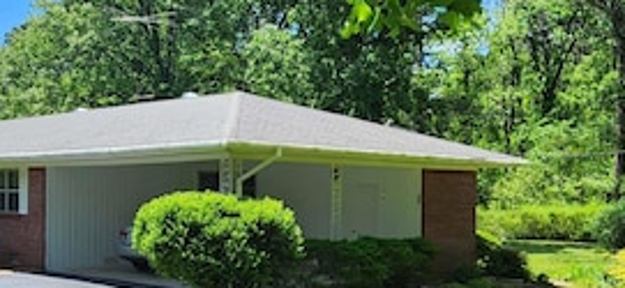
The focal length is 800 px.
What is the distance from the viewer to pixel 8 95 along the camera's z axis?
41.3m

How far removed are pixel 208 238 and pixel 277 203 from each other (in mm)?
1462

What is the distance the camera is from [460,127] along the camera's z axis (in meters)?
34.3

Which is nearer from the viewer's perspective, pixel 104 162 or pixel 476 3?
pixel 476 3

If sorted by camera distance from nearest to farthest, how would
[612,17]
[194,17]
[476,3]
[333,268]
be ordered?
[476,3] < [333,268] < [612,17] < [194,17]

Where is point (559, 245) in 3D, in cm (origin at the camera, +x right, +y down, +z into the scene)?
(848, 353, 2771)

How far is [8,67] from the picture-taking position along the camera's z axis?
42765 mm

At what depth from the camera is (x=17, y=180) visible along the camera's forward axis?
58.7ft

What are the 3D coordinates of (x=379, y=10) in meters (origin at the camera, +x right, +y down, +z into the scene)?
(0.28, -0.57, 3.51)

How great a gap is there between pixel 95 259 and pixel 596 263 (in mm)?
12155

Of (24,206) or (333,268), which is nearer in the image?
(333,268)

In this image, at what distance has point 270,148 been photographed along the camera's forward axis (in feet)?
44.2

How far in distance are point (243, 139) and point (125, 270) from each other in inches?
223

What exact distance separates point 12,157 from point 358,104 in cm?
1389

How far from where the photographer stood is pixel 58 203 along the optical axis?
670 inches

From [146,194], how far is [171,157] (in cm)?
462

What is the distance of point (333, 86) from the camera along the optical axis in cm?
2749

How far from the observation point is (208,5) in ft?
116

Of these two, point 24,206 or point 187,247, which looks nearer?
point 187,247

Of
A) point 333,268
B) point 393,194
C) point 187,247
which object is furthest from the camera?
point 393,194

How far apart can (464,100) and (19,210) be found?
20622 millimetres

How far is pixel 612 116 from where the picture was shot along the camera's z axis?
1232 inches

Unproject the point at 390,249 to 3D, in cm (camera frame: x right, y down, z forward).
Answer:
(145, 199, 1486)
